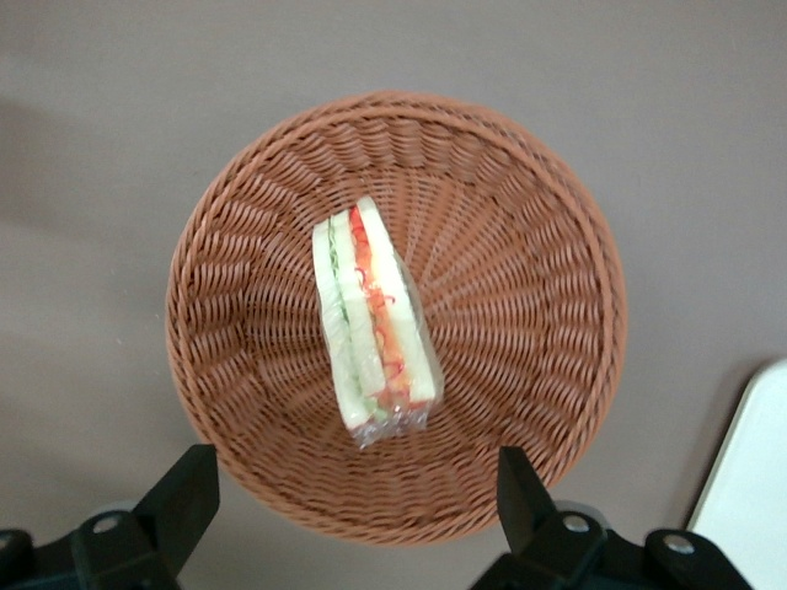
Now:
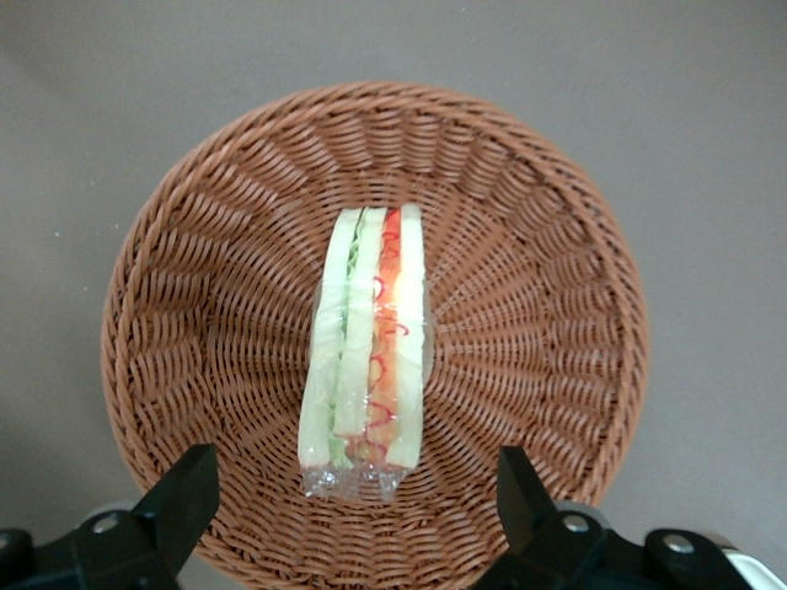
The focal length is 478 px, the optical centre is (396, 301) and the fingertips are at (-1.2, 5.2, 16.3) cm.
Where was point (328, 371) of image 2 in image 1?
[344, 354]
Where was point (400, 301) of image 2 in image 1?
[380, 278]
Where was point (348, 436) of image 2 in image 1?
[375, 394]
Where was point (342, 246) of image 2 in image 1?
[323, 255]
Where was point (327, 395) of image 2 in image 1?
[349, 372]
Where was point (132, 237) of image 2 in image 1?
[172, 280]
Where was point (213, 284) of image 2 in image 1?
[248, 295]
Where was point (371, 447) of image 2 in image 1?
[394, 394]
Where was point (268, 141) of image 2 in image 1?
[258, 174]
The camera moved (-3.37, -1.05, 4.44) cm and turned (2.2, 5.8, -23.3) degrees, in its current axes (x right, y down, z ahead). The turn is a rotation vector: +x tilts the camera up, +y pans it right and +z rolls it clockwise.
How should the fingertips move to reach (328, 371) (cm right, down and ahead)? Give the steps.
Match in image 1: (344, 354)
Lens distortion: small
Without the rotation = (344, 354) rotated by (-2.2, -5.8, 23.3) degrees = (274, 338)
Parallax in x = 274 − 328 = -54 px
Pixels from centre = 274 − 396 = -122 px
Depth = (focal length × move right − pixels from centre × move ahead) ÷ parallax = (478 × (-3.37) − (-122) × 4.44) ÷ (-54) = (-1610.86 − (-541.68)) ÷ (-54) = -1069.18 ÷ (-54) = 19.8 cm
Right of the camera = (x − centre x) × depth ÷ focal length = (328 − 396) × 19.8 ÷ 478 = -2.8 cm
Down from the camera = (y − centre y) × depth ÷ focal length = (371 − 301) × 19.8 ÷ 478 = 2.9 cm
Offset = (right, down, depth) − fingertips = (-2.8, 2.9, 19.8) − (-1.2, 5.2, 16.3) = (-1.6, -2.3, 3.5) cm
Between the fingers? no
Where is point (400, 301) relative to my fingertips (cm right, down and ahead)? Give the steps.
Match in image 1: (380, 278)
Lens distortion: small
Without the rotation = (380, 278) rotated by (-2.2, -5.8, 23.3) degrees = (339, 282)
Parallax in x = 339 − 400 = -61 px
Pixels from centre = 339 − 396 = -57 px
Depth = (focal length × move right − pixels from centre × move ahead) ÷ parallax = (478 × (-3.37) − (-57) × 4.44) ÷ (-61) = (-1610.86 − (-253.08)) ÷ (-61) = -1357.78 ÷ (-61) = 22.3 cm
Right of the camera = (x − centre x) × depth ÷ focal length = (400 − 396) × 22.3 ÷ 478 = 0.2 cm
Down from the camera = (y − centre y) × depth ÷ focal length = (301 − 301) × 22.3 ÷ 478 = 0.0 cm
Offset = (right, down, depth) − fingertips = (0.2, 0.0, 22.3) − (-1.2, 5.2, 16.3) = (1.4, -5.2, 6.0) cm
Between the fingers? no
